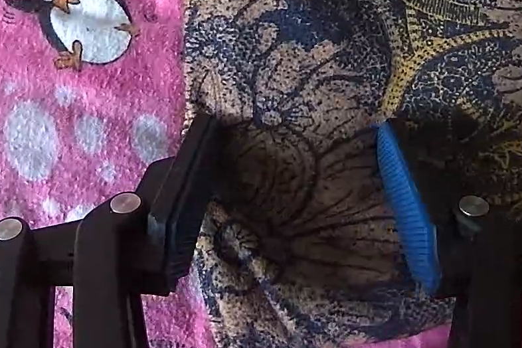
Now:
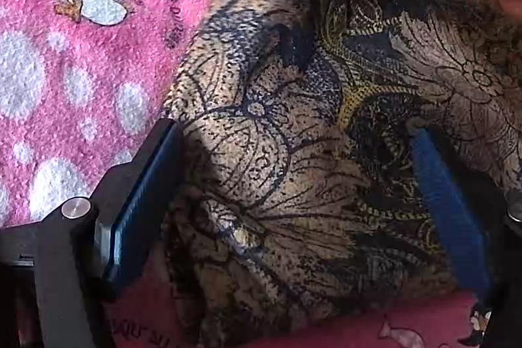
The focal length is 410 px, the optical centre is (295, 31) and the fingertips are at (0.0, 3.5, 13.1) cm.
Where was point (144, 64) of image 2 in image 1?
[156, 90]
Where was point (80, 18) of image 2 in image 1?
[80, 66]
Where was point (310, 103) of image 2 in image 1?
[347, 90]
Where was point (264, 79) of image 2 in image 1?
[278, 79]
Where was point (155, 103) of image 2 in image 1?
[173, 129]
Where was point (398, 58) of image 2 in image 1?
out of view
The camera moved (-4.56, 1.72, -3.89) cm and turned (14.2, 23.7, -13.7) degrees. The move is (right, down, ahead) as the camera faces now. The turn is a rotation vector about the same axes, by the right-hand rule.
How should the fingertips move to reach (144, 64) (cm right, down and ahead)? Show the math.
Match in image 1: (156, 90)
Lens distortion: small
Without the rotation = (156, 90) rotated by (-14.2, -23.7, 13.7) degrees = (-131, 161)
Shift in x = -131 - 144 = -275 px
Pixels from centre = -131 - 295 = -426 px
Depth = (focal length · move right - pixels from centre · move ahead) / shift = (410 · (-4.56) - (-426) · (-3.89)) / (-275) = (-1869.6 - 1657.14) / (-275) = -3526.74 / (-275) = 12.8 cm
Right of the camera ≈ -5.0 cm
Down from the camera ≈ 1.1 cm
Offset = (right, down, depth) - fingertips = (-5.0, 1.1, 12.8) - (0.0, 3.5, 13.1) = (-5.0, -2.4, -0.3) cm
Is that point where the fingertips would close? no
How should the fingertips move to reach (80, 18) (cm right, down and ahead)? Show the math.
Match in image 1: (80, 66)
Lens distortion: large, but it mostly cancels out here
Without the rotation = (80, 66) rotated by (-14.2, -23.7, 13.7) degrees = (-258, 106)
Shift in x = -258 - 80 = -338 px
Pixels from centre = -258 - 295 = -553 px
Depth = (focal length · move right - pixels from centre · move ahead) / shift = (410 · (-4.56) - (-553) · (-3.89)) / (-338) = (-1869.6 - 2151.17) / (-338) = -4020.77 / (-338) = 11.9 cm
Right of the camera ≈ -6.9 cm
Down from the camera ≈ -0.4 cm
Offset = (right, down, depth) - fingertips = (-6.9, -0.4, 11.9) - (0.0, 3.5, 13.1) = (-6.9, -3.9, -1.2) cm
Is that point where the fingertips would close? no
